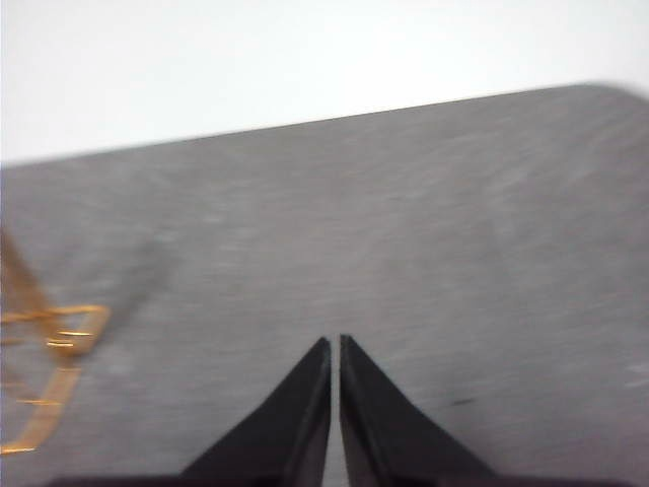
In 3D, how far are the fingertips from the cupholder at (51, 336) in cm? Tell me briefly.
26.0 centimetres in a straight line.
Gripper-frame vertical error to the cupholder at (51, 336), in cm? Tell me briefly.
Move 9.5 centimetres down.
